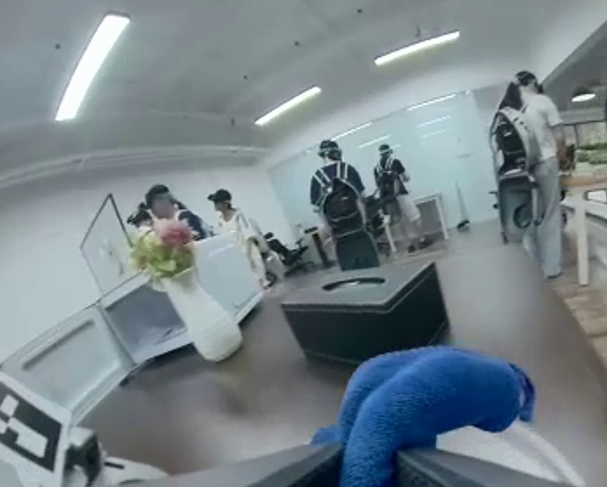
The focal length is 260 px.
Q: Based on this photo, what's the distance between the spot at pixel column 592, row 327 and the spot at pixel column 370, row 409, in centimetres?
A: 176.5
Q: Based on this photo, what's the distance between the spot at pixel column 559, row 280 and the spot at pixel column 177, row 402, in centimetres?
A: 243.0
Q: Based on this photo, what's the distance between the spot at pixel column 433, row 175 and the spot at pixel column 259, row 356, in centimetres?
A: 465.6
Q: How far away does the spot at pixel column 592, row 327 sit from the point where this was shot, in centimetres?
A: 86.0
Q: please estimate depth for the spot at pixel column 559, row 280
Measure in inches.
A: 56.7
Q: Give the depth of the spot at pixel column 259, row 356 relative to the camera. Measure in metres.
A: 0.482
